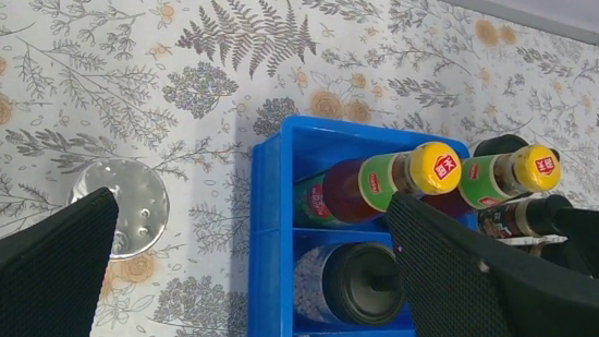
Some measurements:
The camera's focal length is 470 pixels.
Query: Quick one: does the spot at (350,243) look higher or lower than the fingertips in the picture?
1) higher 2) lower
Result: 2)
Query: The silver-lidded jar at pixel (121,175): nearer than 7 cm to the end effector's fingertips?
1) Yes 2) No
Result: 2)
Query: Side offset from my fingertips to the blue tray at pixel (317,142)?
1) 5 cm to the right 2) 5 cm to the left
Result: 1)
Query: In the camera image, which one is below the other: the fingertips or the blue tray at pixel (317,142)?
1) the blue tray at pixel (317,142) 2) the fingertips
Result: 2)
